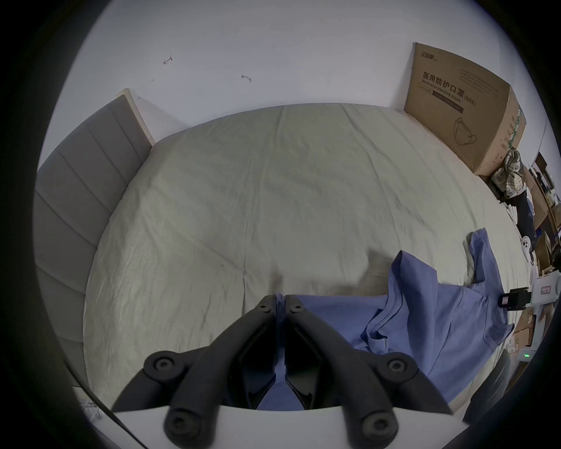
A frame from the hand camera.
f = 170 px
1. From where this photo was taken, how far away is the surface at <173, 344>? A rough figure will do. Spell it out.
Nineteen centimetres.
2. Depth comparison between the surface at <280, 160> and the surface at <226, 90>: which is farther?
The surface at <226, 90>.
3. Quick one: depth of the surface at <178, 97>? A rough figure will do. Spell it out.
Fifty-four centimetres.
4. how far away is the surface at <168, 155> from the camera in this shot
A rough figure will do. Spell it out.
Fifty-two centimetres.
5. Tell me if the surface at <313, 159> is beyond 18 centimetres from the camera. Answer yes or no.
Yes.
